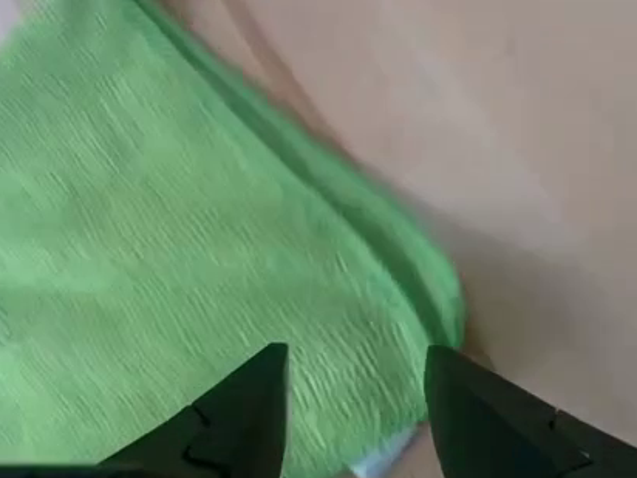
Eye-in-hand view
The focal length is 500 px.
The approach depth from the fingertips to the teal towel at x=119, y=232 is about 61 millimetres.
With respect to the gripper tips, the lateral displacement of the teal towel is 75 millimetres left.
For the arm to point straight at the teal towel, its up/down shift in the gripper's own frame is 15 millimetres up.
